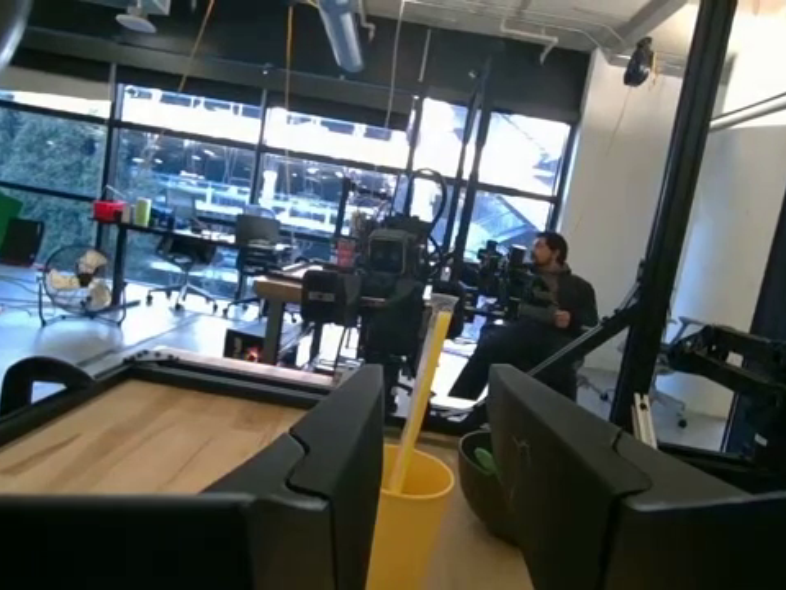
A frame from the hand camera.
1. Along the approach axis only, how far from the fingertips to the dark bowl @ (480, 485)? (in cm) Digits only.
31.0
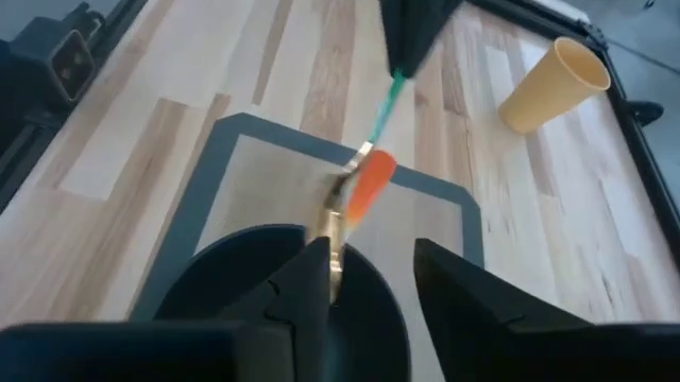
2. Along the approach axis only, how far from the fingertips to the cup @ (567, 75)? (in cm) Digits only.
31.6
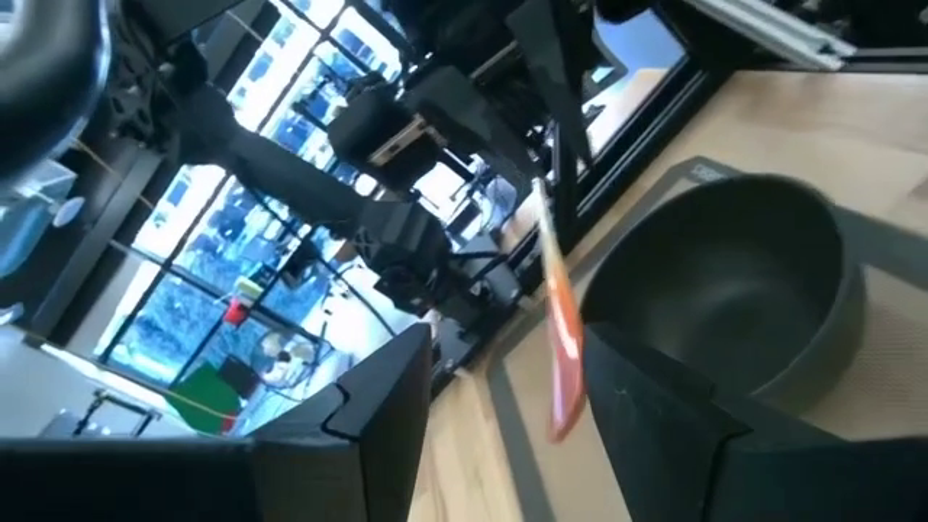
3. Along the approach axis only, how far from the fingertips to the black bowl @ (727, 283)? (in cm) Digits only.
17.7
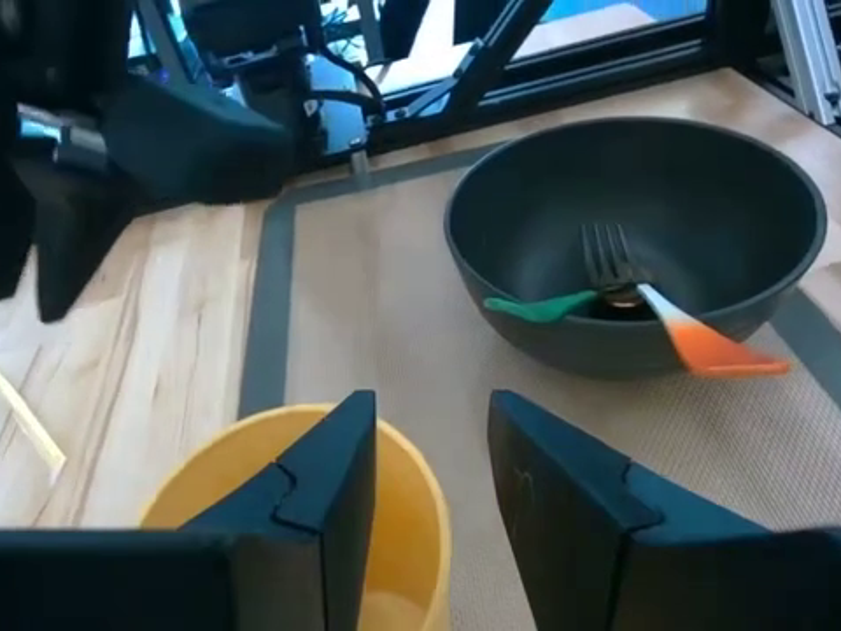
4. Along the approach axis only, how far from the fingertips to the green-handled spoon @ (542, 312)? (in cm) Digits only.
9.7
